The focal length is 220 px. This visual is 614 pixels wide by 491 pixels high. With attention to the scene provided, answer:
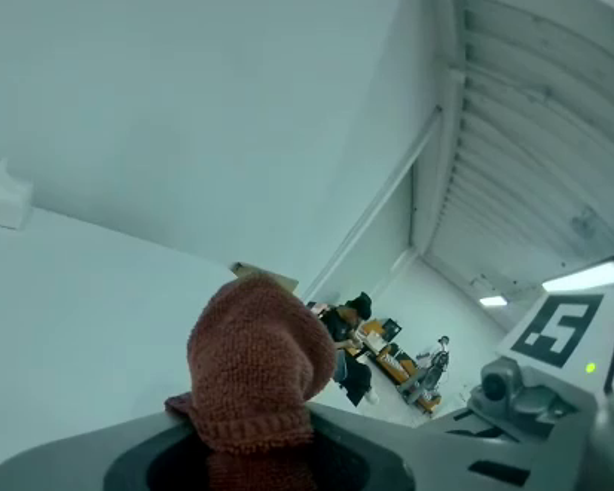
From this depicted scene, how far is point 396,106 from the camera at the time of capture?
116.1 centimetres

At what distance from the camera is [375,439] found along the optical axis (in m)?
0.061

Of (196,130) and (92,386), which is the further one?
(196,130)

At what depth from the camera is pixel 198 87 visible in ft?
1.457

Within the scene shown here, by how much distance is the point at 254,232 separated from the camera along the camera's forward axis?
0.865 meters

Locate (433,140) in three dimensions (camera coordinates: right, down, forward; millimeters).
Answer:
(1111, -925, 1904)

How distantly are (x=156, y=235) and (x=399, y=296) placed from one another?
4450 millimetres

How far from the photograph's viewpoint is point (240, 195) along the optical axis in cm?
71.3

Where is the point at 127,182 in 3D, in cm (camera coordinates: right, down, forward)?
(-38.9, -16.4, 40.6)

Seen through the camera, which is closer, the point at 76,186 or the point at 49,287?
the point at 49,287

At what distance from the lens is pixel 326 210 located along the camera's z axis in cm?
119.5

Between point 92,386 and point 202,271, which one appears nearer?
point 92,386

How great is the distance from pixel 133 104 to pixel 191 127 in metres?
0.147

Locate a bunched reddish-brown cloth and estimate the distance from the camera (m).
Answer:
(249, 363), 0.066 m

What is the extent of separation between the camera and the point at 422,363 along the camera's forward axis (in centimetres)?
364.9

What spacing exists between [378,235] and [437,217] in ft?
4.871

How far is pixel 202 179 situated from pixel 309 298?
1197mm

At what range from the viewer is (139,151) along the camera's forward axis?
1.325ft
